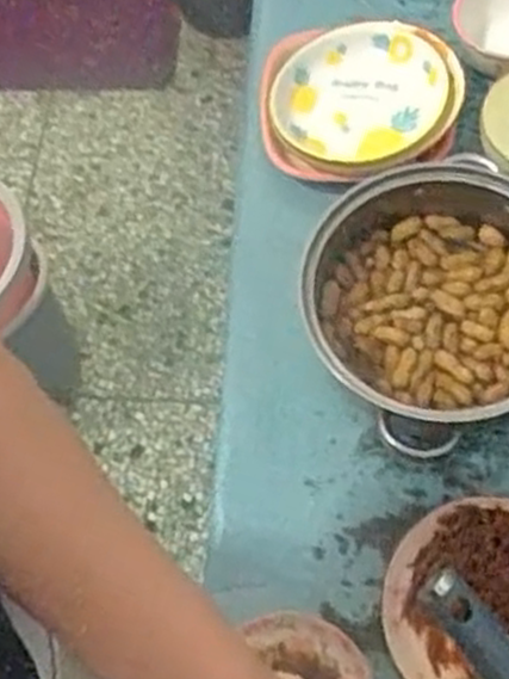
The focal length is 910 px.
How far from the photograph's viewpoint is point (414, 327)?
788 mm

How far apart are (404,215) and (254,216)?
0.521 feet

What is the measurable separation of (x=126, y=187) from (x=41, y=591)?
4.212 feet

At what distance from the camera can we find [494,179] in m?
0.768

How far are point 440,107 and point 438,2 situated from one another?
16.1 centimetres

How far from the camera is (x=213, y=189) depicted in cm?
162.4

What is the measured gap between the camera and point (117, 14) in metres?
1.843

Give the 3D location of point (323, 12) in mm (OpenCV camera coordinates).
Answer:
(79, -373, 1014)

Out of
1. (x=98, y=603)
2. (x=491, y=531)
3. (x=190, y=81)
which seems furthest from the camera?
(x=190, y=81)

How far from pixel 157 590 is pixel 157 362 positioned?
1.103m

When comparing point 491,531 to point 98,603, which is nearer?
point 98,603

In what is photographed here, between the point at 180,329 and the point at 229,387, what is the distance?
68.7 cm

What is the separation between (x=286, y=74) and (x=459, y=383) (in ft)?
1.253

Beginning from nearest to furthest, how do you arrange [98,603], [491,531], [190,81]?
[98,603], [491,531], [190,81]

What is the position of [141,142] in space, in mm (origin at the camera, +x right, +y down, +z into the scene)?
(-207, -363, 1669)

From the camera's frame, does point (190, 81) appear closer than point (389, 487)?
No

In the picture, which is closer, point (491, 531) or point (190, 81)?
point (491, 531)

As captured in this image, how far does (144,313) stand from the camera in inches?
59.71

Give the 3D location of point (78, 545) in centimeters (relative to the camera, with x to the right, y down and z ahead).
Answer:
(-7.1, 8.3, 38.4)

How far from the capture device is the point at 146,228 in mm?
1569

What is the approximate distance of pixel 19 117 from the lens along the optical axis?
5.528ft

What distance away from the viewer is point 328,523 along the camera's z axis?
765mm

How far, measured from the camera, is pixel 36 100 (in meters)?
1.716
